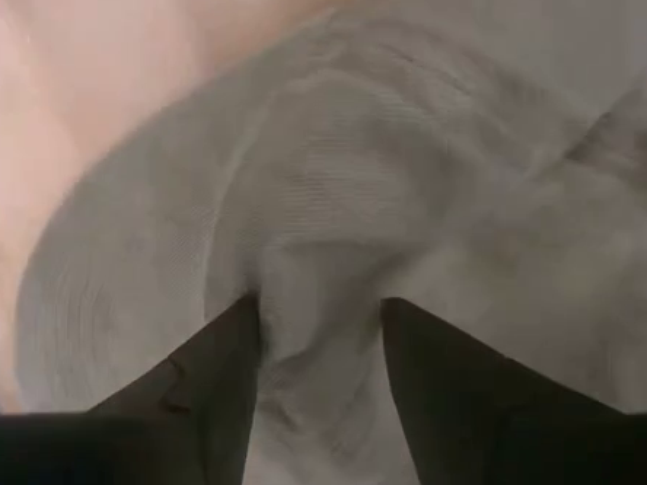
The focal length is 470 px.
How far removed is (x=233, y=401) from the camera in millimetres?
72

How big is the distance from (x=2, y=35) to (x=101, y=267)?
0.077m

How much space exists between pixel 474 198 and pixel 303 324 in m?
0.056

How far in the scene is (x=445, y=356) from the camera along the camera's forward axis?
80mm

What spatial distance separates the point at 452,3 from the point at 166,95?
8.2 cm

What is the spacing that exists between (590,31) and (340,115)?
59mm

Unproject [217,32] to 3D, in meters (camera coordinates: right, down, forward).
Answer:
(-0.030, -0.059, 0.129)

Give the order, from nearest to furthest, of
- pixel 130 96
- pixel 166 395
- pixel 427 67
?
pixel 166 395 → pixel 427 67 → pixel 130 96

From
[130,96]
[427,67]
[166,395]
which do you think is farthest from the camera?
[130,96]

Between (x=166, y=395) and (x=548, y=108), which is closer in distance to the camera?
(x=166, y=395)

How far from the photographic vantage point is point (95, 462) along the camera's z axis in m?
0.034

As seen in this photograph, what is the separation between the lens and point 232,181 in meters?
0.128

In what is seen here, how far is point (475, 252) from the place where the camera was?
0.447 ft

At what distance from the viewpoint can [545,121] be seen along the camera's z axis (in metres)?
0.119

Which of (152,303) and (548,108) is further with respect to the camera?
(152,303)

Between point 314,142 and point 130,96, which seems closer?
point 314,142

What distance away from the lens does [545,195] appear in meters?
0.130

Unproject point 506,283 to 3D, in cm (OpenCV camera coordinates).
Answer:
(5.2, 1.2, 14.0)

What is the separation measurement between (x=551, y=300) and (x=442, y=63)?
7.5 centimetres

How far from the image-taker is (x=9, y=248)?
168 millimetres

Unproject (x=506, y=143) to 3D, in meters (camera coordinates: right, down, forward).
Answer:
(0.045, -0.025, 0.121)

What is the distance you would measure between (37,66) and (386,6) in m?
0.106

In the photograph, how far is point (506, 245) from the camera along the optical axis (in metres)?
0.136
